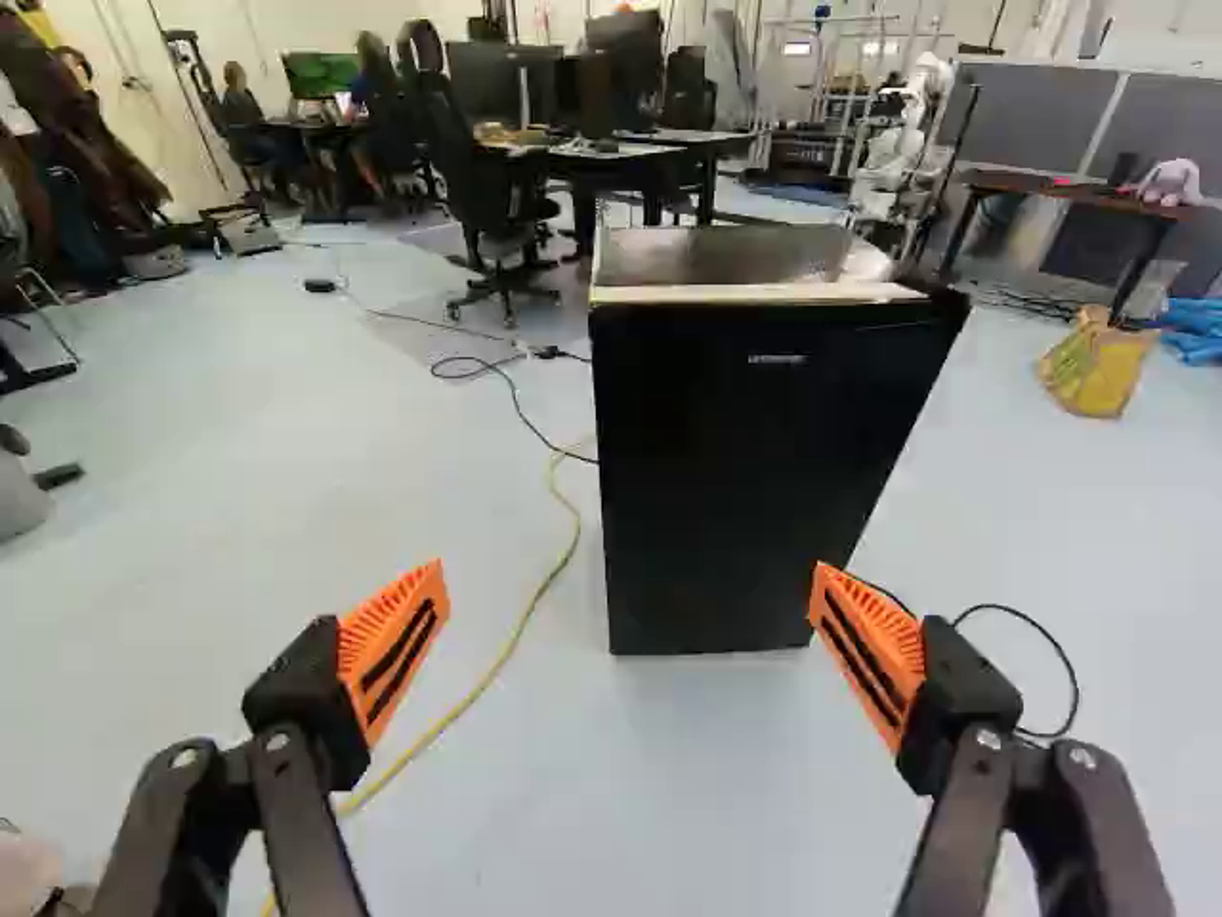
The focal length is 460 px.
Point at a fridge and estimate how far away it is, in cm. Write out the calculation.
Position in the image: (762, 478)
Endpoints: (598, 442), (907, 437)
Size in the image = sqrt((907 - 598)^2 + (442 - 437)^2) = 309 px
Physical size: about 44.6 cm
Distance from the camera = focal length * physical size / size in the image = 460 * 44.6 / 309 = 66.4 cm
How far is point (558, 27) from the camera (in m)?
5.233
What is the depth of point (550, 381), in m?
1.975
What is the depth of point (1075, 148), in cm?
245.3
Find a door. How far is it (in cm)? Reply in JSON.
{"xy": [707, 409], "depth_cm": 61.3}
